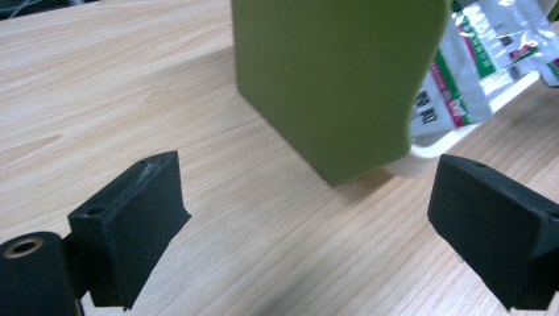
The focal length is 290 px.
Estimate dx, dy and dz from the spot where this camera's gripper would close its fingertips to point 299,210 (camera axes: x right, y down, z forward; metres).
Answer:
(0.003, 0.025, 0.064)

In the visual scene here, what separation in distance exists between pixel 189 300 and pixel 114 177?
0.311 feet

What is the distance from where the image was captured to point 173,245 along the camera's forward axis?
0.16 meters

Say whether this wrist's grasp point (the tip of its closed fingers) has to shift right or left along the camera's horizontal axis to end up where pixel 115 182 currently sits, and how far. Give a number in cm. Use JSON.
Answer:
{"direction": "left", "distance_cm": 5.3}

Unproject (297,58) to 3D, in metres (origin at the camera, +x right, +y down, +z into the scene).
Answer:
(0.010, -0.054, 0.155)

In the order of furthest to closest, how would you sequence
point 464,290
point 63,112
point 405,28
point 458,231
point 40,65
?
point 40,65, point 63,112, point 464,290, point 405,28, point 458,231

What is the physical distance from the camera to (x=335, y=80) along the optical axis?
5.47 inches

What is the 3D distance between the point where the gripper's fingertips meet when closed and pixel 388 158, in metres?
0.05

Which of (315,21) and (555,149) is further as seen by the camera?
(555,149)

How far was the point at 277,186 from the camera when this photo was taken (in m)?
0.19

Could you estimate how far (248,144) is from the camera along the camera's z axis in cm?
20.8

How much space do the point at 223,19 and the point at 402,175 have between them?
268 millimetres

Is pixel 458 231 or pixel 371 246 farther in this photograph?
pixel 371 246

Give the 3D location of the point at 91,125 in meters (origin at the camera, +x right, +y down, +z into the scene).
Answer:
(-0.138, -0.024, 0.209)

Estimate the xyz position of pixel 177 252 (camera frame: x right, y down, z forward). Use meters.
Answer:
(-0.056, 0.052, 0.157)

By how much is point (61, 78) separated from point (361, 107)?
250 mm

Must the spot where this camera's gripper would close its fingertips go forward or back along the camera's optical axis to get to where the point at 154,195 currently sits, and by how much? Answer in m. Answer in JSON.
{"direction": "back", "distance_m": 0.034}

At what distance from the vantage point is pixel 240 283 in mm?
150

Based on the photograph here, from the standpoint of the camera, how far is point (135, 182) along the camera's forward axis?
74mm

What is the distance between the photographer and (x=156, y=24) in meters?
0.30

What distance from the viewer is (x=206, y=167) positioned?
0.19 meters

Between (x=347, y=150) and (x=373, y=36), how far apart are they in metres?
0.06

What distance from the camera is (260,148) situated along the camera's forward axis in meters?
0.21

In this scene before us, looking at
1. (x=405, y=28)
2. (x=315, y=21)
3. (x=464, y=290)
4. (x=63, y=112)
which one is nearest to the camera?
(x=405, y=28)

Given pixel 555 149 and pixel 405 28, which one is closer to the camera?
pixel 405 28

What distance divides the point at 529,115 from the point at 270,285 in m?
0.26

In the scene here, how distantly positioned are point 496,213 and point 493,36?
145 millimetres
